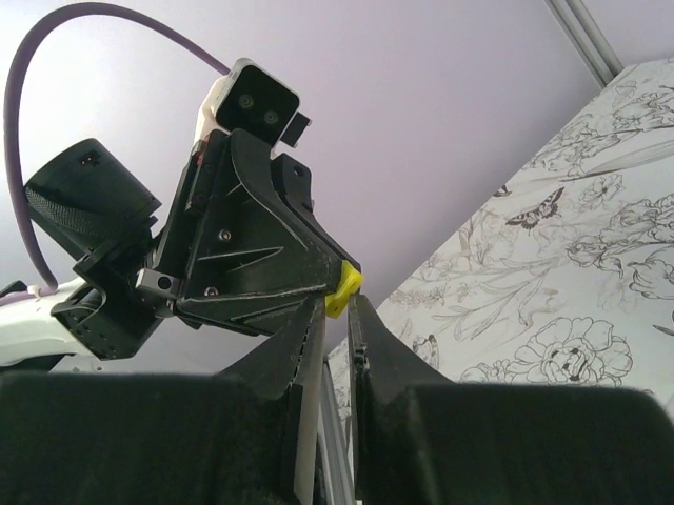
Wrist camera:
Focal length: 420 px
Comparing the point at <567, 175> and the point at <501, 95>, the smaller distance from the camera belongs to the point at <567, 175>.
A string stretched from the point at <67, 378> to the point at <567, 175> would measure 0.661 m.
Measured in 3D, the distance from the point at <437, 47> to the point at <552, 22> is 0.198 m.
